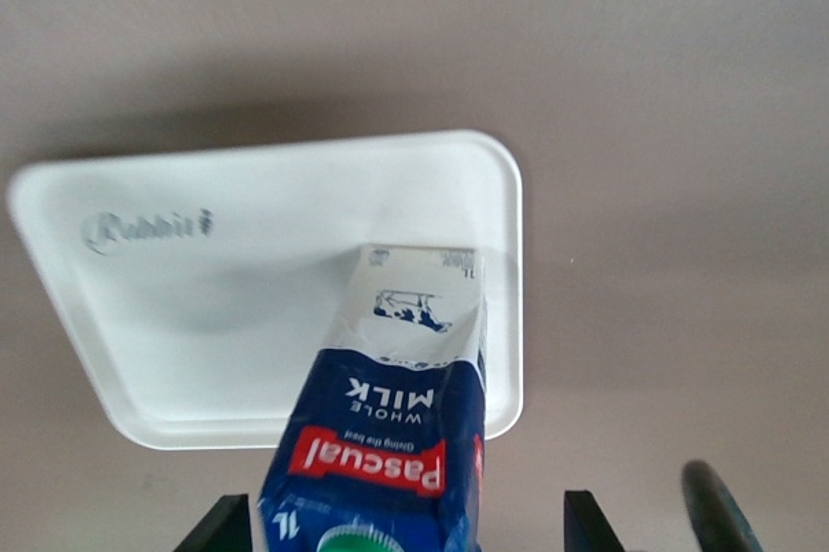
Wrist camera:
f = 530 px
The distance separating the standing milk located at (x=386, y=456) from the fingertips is 0.020 m.
